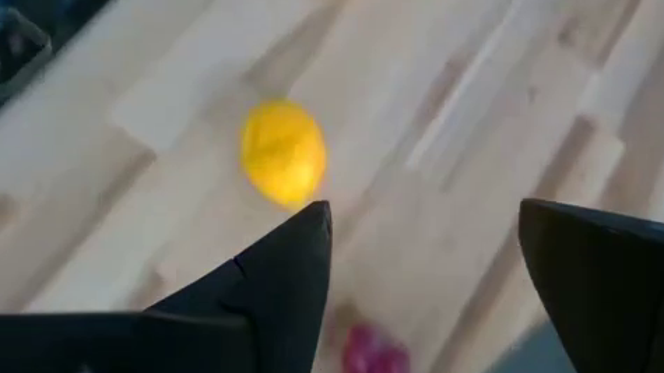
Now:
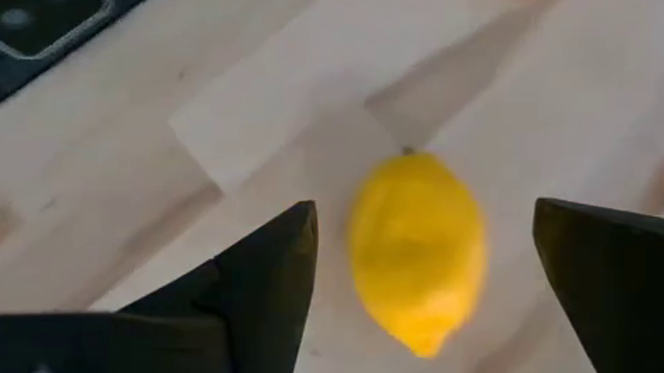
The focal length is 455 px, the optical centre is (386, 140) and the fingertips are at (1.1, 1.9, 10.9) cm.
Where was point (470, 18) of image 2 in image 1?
[296, 16]
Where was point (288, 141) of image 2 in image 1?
[195, 113]
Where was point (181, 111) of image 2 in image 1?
[116, 108]
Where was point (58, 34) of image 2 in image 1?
[14, 72]
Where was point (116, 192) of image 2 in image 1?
[82, 170]
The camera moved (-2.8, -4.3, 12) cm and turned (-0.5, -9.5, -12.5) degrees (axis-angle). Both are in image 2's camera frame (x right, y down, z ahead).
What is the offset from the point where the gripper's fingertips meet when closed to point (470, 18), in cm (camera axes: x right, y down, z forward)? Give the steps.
Match in image 1: (296, 16)
Lens distortion: small
Without the rotation = (296, 16) rotated by (0.5, 9.5, 12.5) degrees = (401, 5)
Disparity in x = 401 − 470 = -69 px
Pixels from centre = 401 − 386 = 15 px
Depth = (focal length × move right − pixels from centre × move ahead) / disparity = (455 × (-2.8) − 15 × 12) / (-69) = (-1274 − 180) / (-69) = -1454 / (-69) = 21.1 cm
Right of the camera = (x − centre x) × depth / focal length = (470 − 386) × 21.1 / 455 = 3.9 cm
Down from the camera = (y − centre y) × depth / focal length = (18 − 140) × 21.1 / 455 = -5.7 cm
Offset = (right, down, depth) − fingertips = (3.9, -5.7, 21.1) − (1.1, 1.9, 10.9) = (2.8, -7.6, 10.2) cm
Would closing now pinch that exact spot? no
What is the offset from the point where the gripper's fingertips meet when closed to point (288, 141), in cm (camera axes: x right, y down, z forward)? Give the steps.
Match in image 1: (195, 113)
Lens distortion: small
Without the rotation = (195, 113) rotated by (0.5, 9.5, 12.5) degrees = (288, 80)
Disparity in y = 80 − 141 = -61 px
Pixels from centre = 80 − 140 = -60 px
Depth = (focal length × move down − pixels from centre × move ahead) / disparity = (455 × (-4.3) − (-60) × 12) / (-61) = (-1956.5 − (-720)) / (-61) = -1236.5 / (-61) = 20.3 cm
Right of the camera = (x − centre x) × depth / focal length = (288 − 386) × 20.3 / 455 = -4.4 cm
Down from the camera = (y − centre y) × depth / focal length = (141 − 140) × 20.3 / 455 = 0.0 cm
Offset = (right, down, depth) − fingertips = (-4.4, 0.0, 20.3) − (1.1, 1.9, 10.9) = (-5.5, -1.9, 9.4) cm
Would closing now pinch that exact spot? no
